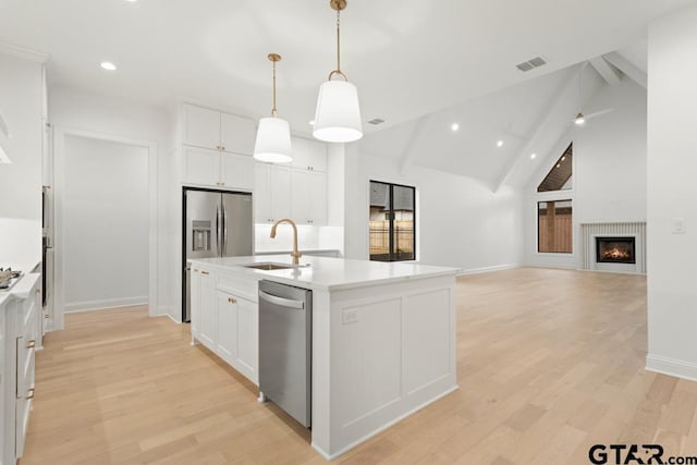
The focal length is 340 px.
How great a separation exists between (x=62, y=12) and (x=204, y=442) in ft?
11.0

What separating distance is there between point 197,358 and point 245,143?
3.03 metres

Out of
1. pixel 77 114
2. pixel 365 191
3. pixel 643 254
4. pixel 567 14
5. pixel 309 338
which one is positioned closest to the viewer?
pixel 309 338

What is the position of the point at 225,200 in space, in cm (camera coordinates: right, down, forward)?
(-166, -43, 463)

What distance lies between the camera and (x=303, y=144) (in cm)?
573

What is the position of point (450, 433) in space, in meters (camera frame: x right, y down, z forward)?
(0.56, 1.12, 1.89)

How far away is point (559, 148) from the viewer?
10.1 metres

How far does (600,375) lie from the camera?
2633 mm

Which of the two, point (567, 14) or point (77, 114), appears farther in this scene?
point (77, 114)

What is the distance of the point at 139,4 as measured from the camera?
259cm

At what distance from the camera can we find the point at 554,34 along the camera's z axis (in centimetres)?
294

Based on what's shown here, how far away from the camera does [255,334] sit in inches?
91.7

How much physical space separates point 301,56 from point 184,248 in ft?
8.96

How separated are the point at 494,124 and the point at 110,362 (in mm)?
8057

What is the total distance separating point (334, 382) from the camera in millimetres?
1715

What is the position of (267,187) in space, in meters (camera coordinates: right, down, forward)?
(-1.25, -0.69, 5.25)

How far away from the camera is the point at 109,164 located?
538 centimetres

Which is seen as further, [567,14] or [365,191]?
[365,191]

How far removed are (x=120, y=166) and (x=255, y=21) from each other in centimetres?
400

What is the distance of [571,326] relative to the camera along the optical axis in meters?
4.01

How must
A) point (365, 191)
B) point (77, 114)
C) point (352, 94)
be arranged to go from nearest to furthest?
point (352, 94), point (77, 114), point (365, 191)

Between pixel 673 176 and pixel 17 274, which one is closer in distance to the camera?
pixel 17 274

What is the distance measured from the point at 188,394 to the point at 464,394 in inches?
75.5
